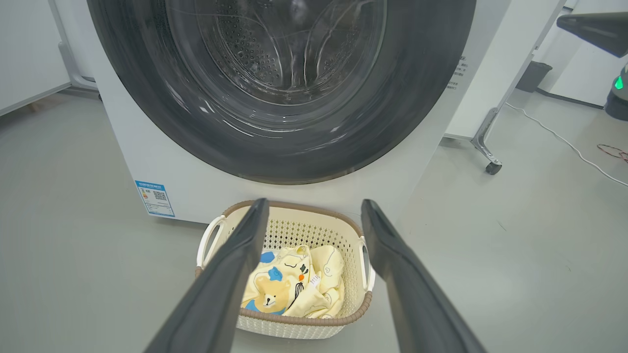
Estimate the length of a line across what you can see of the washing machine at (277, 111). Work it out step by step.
Actual span ≈ 58.4 cm
Opposite edges: (106, 111), (455, 111)
Span in the image = 455 − 106 = 349 px
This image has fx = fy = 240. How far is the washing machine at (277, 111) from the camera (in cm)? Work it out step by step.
Distance = focal length × actual span ÷ span in the image = 240 × 58.4 ÷ 349 = 40.2 cm
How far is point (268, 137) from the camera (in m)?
0.407
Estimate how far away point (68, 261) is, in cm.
48.6
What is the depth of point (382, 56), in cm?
32.6
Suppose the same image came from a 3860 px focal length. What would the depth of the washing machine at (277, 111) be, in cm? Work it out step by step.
Distance = focal length × actual span ÷ span in the image = 3860 × 58.4 ÷ 349 = 645.9 cm
